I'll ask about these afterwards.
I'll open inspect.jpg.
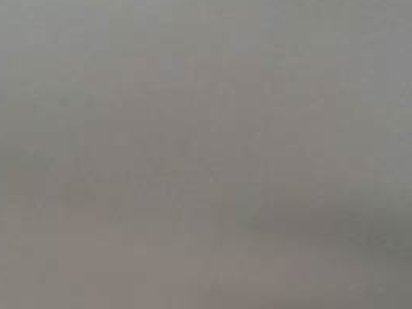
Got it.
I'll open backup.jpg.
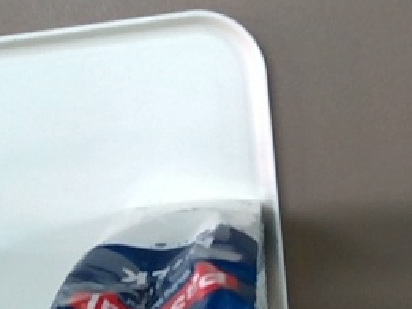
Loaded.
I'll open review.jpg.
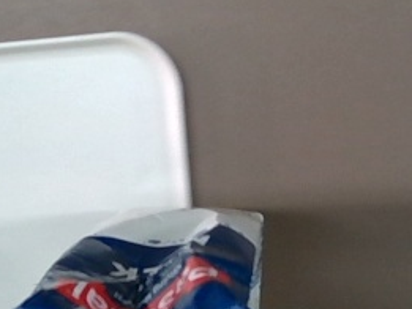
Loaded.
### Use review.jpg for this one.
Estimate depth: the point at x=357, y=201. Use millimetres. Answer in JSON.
{"value_mm": 353}

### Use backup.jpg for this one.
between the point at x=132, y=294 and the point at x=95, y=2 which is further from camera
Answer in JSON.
{"value": "point at x=95, y=2"}

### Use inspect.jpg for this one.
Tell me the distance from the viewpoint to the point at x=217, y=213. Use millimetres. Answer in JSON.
{"value_mm": 524}

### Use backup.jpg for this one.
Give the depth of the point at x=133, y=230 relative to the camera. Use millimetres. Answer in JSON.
{"value_mm": 331}

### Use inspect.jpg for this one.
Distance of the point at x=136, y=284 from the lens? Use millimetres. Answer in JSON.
{"value_mm": 537}

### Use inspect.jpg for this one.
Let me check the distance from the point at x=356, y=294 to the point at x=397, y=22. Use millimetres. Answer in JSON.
{"value_mm": 231}

